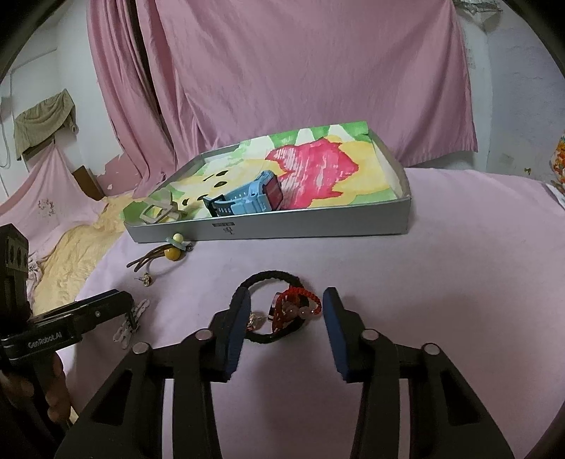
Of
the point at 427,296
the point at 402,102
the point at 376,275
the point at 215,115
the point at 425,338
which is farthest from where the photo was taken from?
the point at 215,115

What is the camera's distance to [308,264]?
17.1 cm

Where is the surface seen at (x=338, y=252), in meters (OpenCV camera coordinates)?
(0.044, 0.011, 0.173)

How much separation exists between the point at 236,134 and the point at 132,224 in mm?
794

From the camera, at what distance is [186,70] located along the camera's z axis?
2.372 feet

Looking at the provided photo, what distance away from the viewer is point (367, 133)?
32.0cm

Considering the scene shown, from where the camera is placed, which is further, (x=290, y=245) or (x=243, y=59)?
(x=243, y=59)

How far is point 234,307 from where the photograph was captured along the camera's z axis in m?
0.10

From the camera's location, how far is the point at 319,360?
0.368 ft

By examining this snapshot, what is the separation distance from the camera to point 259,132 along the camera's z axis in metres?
0.90

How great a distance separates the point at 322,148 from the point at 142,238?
30.4 cm

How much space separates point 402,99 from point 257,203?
0.93 meters

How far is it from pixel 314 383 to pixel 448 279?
0.392ft

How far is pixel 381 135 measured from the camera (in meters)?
0.82

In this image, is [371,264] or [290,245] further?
[290,245]

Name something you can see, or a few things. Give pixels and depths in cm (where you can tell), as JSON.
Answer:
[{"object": "pink curtain", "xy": [300, 88], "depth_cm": 77.8}, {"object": "black hair tie", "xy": [272, 274]}, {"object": "red beaded bracelet", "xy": [300, 305]}]

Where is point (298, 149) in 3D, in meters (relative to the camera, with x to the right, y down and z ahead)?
(0.024, -0.151, 0.347)

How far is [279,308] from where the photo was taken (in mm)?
127
